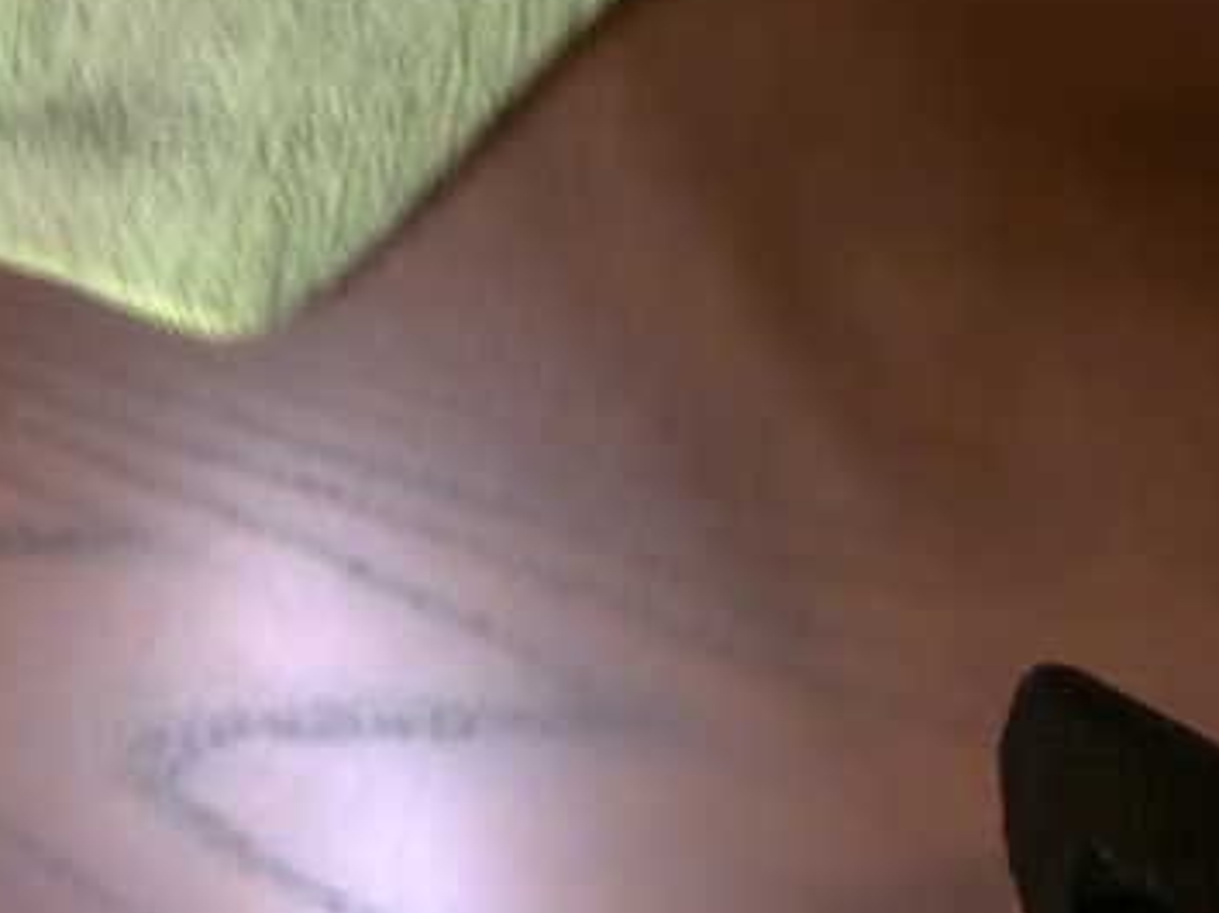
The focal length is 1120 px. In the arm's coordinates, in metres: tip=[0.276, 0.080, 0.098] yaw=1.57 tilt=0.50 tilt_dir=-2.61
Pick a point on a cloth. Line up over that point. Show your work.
Cloth: at (80, 5)
Spot straight below the gripper: (612, 536)
Gap right in the image ≈ -0.108 m
Gap up in the image ≈ 0.103 m
Image right, in the arm's axes = (cos(yaw), sin(yaw)) = (cos(1.57), sin(1.57)) = (0.001, 1.000)
Image up, in the arm's axes = (-sin(yaw), cos(yaw)) = (-1.000, 0.001)
Move = gap right × image right + gap up × image up = -0.108 × (0.001, 1.000) + 0.103 × (-1.000, 0.001) = (-0.103, -0.108) m
New position = tip + move = (0.276, 0.080) + (-0.103, -0.108) = (0.173, -0.028) m
Distance to move = √((-0.103)² + (-0.108)²) = 0.149 m
Lined up already (within 0.02 m)? 0.149 ≥ 0.02, so no
